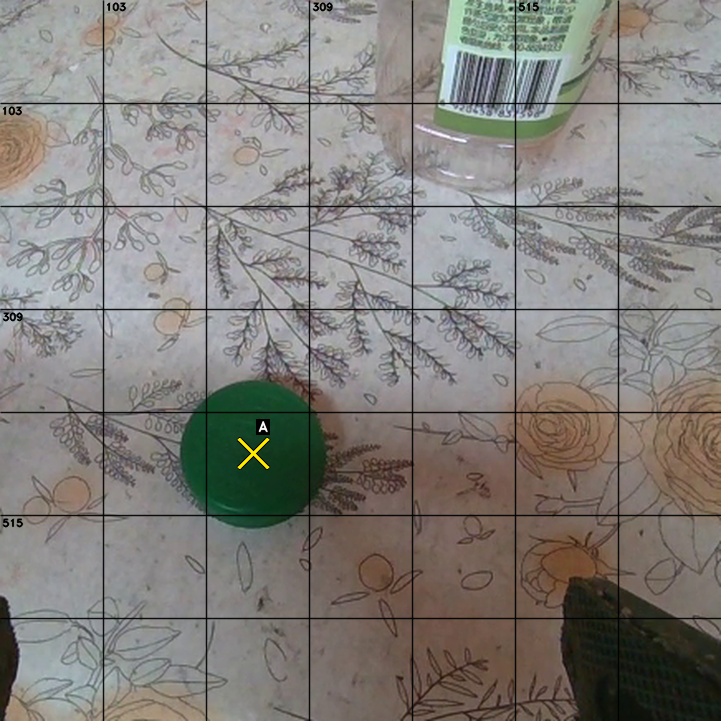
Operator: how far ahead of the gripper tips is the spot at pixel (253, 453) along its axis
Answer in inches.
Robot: Approximately 3 inches
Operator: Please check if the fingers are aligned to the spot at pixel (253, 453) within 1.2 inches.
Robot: Yep
